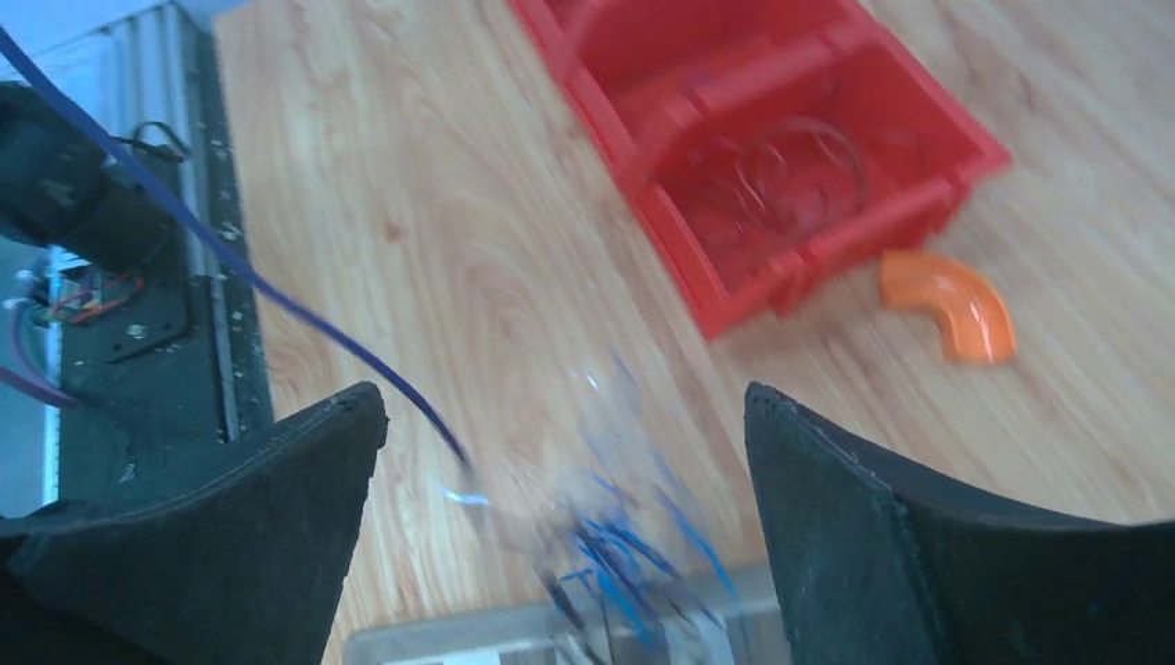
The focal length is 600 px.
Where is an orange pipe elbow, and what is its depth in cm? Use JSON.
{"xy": [931, 284], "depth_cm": 35.4}
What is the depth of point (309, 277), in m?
0.451
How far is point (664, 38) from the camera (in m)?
0.447
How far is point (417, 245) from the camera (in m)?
0.446
